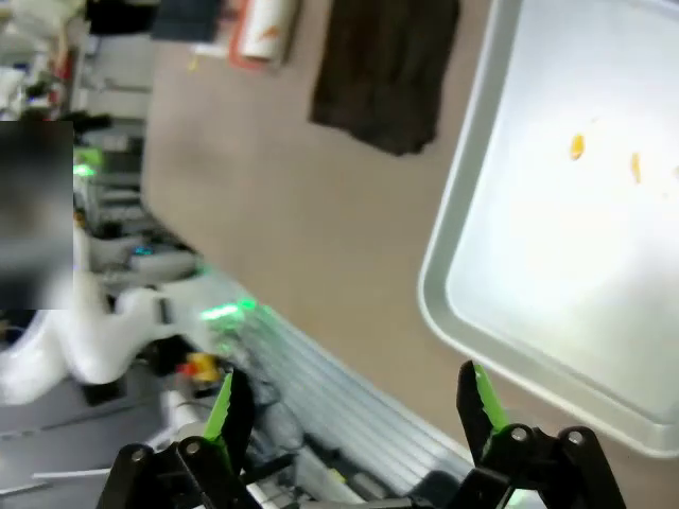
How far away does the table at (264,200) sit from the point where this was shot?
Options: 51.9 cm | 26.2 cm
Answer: 51.9 cm
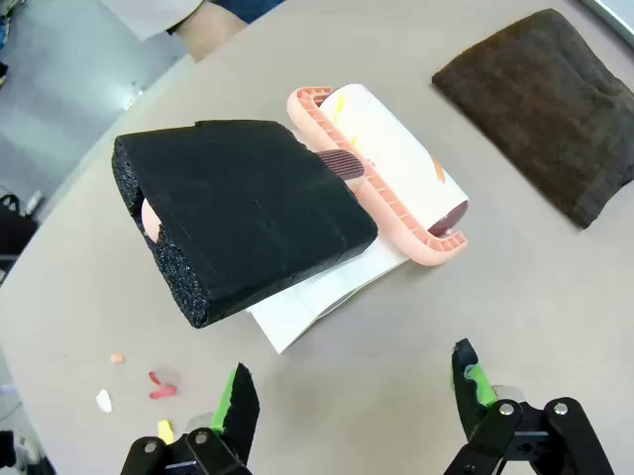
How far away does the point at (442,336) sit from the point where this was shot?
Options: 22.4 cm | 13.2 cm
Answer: 22.4 cm
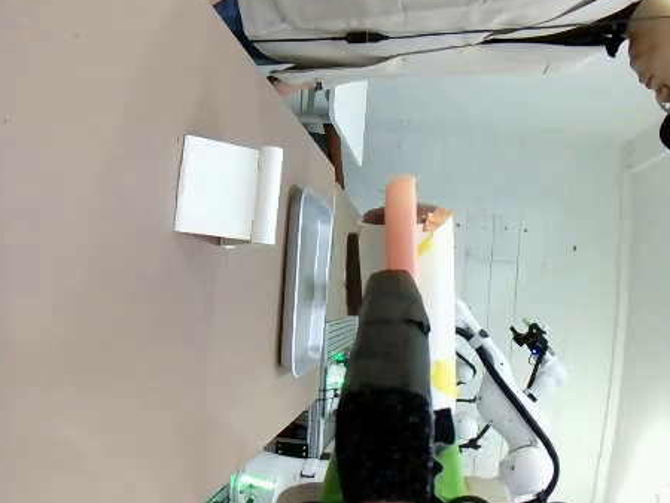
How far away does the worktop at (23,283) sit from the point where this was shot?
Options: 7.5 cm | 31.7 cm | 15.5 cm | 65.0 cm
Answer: 31.7 cm
